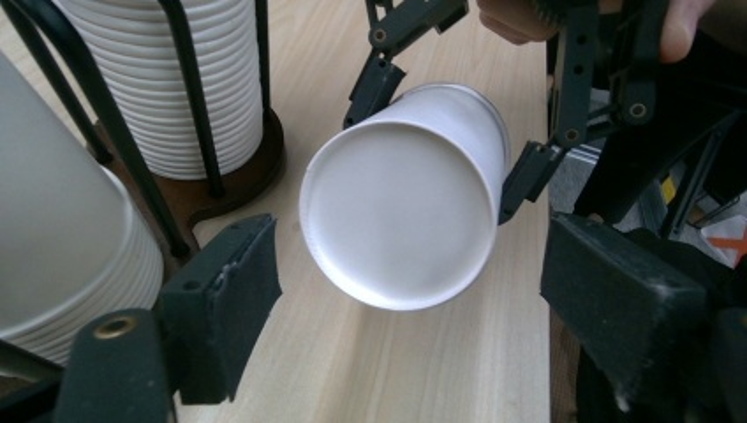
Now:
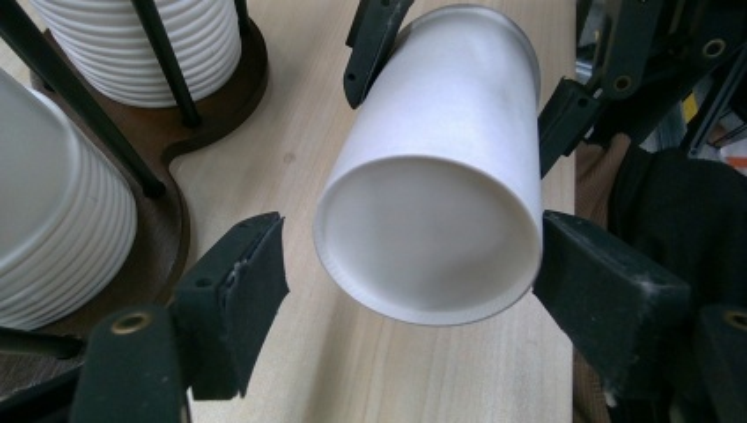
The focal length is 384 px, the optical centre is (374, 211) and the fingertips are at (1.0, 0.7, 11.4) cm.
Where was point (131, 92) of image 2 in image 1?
[170, 166]
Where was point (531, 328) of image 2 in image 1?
[510, 390]
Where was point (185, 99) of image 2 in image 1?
[214, 173]
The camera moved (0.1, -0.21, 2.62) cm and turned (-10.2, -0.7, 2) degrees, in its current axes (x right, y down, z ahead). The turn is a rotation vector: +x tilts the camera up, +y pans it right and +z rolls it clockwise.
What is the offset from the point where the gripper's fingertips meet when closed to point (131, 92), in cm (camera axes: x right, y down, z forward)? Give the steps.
In image 1: (170, 166)
Lens distortion: small
Corrected for the turn = (170, 166) rotated by (10.2, 0.7, -2) degrees = (166, 102)
Shift in x = 166 - 131 = 35 px
Pixels from centre = 166 - 374 = -208 px
Depth = (focal length * move right - pixels from centre * move ahead) / shift = (384 * 0.1 - (-208) * 2.62) / 35 = (38.4 - (-544.96)) / 35 = 583.36 / 35 = 16.7 cm
Right of the camera ≈ -10.7 cm
Down from the camera ≈ -5.3 cm
Offset = (right, down, depth) - fingertips = (-10.7, -5.3, 16.7) - (1.0, 0.7, 11.4) = (-11.7, -6.0, 5.3) cm
Between the fingers? no
